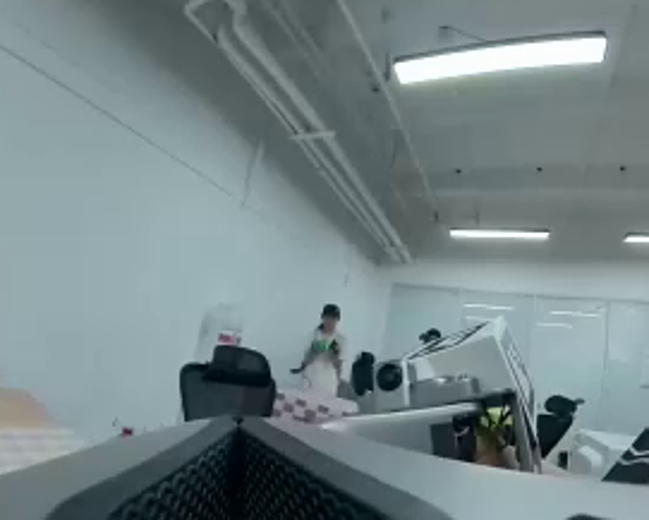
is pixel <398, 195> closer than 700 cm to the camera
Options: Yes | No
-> Yes
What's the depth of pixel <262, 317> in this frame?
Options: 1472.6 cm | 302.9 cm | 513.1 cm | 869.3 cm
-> 302.9 cm
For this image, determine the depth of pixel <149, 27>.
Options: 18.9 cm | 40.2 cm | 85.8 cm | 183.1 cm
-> 183.1 cm
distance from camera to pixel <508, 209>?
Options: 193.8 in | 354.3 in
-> 193.8 in
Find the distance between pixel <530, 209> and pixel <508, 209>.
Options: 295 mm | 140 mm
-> 295 mm
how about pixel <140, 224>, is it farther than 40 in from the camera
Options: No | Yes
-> Yes
